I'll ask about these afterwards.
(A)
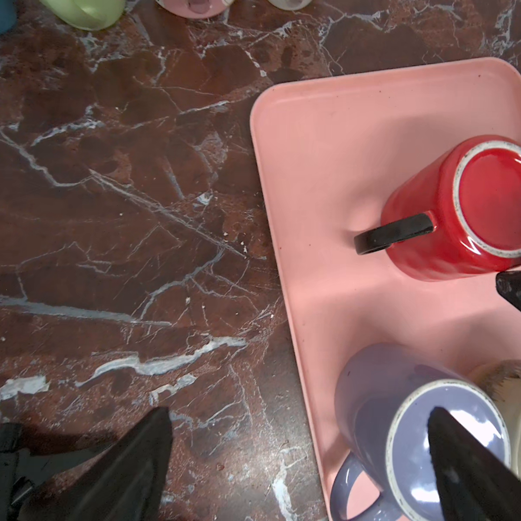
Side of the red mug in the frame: right.
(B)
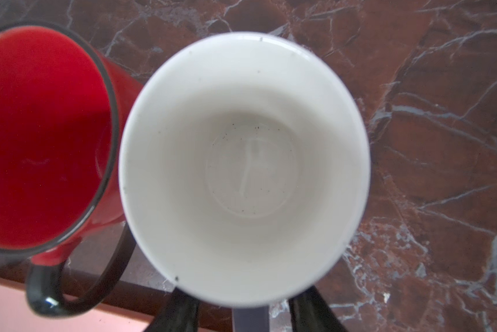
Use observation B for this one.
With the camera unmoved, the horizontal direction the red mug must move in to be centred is right.
